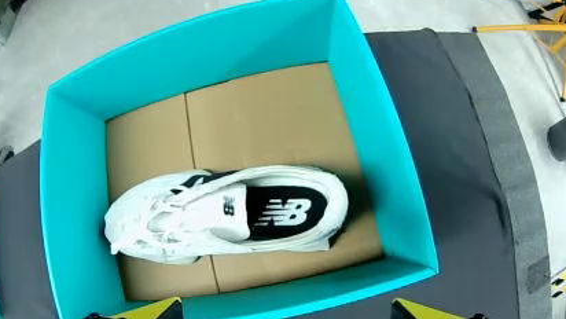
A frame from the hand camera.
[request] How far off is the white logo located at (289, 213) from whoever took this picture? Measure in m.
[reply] Around 0.306 metres
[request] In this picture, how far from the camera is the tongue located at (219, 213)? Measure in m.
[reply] Around 0.263 metres
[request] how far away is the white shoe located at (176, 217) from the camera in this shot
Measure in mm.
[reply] Around 271 millimetres
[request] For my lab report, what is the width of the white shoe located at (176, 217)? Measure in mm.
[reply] Around 76 millimetres
